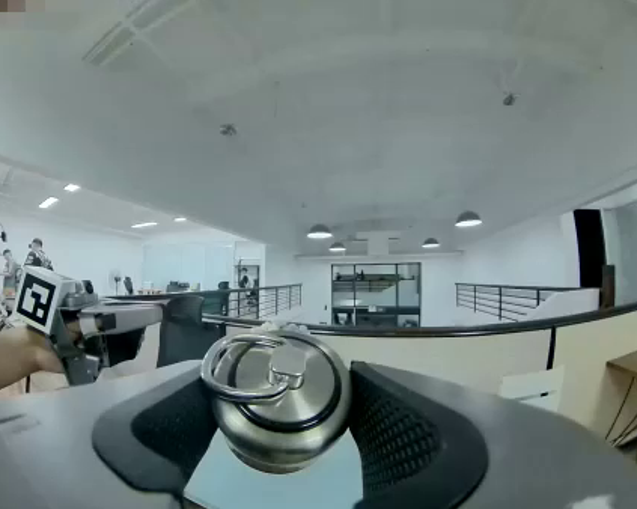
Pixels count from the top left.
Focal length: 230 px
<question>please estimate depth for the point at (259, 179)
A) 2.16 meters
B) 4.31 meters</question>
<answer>B</answer>
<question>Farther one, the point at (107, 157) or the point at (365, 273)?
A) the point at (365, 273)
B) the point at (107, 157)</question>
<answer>A</answer>
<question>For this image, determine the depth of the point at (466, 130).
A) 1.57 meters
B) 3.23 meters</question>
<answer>B</answer>
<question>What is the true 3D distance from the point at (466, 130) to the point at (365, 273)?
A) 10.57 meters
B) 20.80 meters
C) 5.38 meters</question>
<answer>C</answer>
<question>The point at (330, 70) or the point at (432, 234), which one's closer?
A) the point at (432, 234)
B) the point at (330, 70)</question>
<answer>B</answer>
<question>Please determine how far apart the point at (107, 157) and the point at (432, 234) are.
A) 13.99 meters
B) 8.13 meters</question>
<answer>B</answer>
